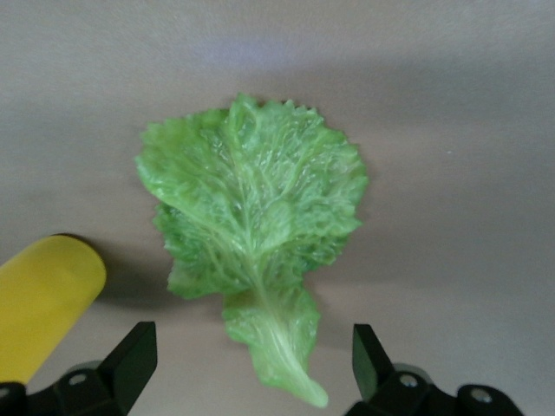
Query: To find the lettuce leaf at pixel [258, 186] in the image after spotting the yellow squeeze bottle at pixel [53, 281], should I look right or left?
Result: Right.
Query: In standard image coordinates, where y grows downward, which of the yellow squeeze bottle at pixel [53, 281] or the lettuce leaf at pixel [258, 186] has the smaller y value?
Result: The lettuce leaf.
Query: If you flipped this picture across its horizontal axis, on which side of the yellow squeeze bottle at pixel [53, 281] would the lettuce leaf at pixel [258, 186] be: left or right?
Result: Right.
